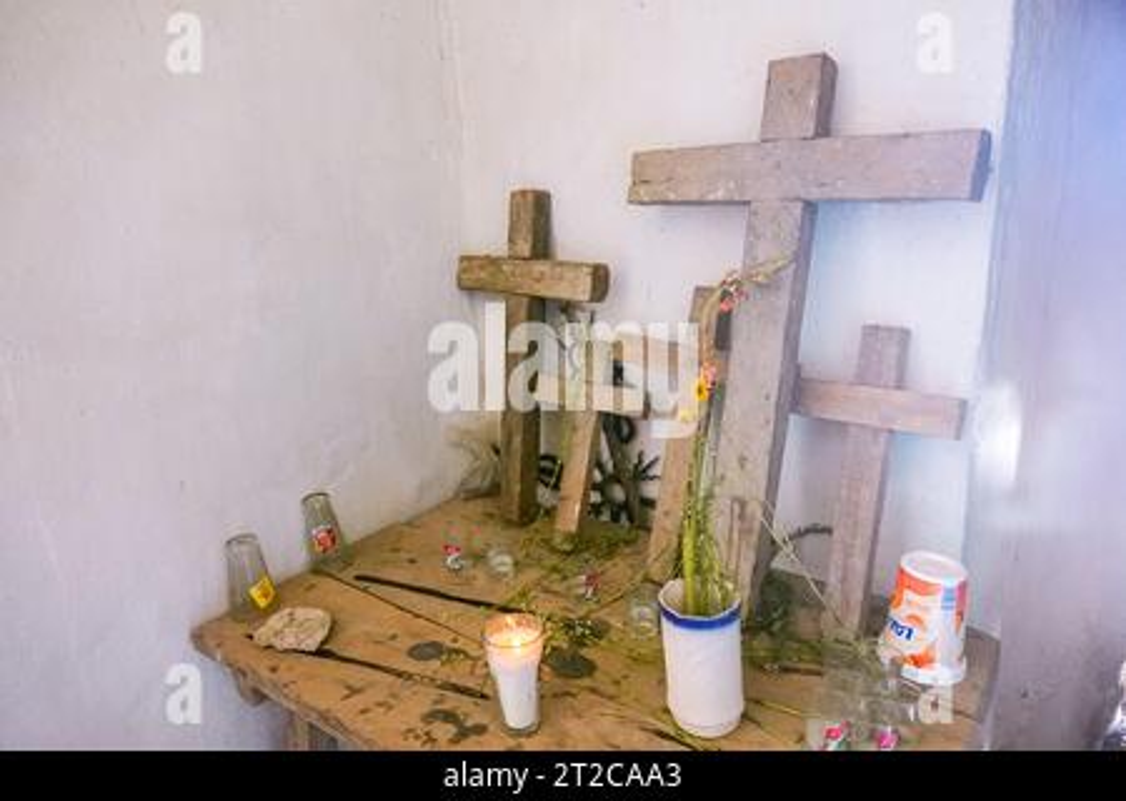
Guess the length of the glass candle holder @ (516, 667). 11.0 cm
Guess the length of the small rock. 8.4 cm
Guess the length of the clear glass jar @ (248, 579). 10.0 cm
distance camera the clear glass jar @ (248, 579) 103.3 cm
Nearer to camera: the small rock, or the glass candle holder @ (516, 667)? The glass candle holder
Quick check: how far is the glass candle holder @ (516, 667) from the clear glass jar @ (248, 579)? 38.7 cm
